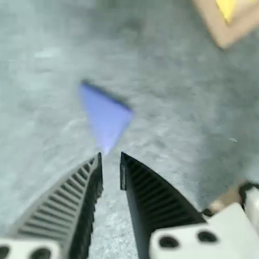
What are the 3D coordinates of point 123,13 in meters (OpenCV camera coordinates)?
(-0.004, -0.081, 0.172)

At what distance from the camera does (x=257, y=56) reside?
0.616 feet

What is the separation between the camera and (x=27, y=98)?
0.206m

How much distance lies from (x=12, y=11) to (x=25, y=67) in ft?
0.133

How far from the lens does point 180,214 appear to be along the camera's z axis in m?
0.089

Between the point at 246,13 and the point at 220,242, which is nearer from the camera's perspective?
the point at 220,242

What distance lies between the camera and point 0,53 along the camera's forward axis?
0.189 m

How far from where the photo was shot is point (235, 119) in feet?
0.698

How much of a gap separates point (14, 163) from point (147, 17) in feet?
0.582

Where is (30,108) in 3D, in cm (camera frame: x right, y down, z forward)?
(-8.5, -1.8, 21.1)

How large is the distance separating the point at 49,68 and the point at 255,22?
154mm

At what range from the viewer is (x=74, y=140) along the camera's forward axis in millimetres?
225

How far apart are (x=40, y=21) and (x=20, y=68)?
0.040m

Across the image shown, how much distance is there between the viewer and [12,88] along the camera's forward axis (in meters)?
0.202

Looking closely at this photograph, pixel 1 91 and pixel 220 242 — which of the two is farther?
pixel 1 91

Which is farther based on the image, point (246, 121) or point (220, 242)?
point (246, 121)

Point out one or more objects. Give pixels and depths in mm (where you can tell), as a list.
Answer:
- grey mat [21, 81]: 200 mm
- violet-blue triangle [105, 115]
- wooden tray [237, 32]: 173 mm

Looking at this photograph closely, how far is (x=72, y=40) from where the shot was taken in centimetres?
18.5
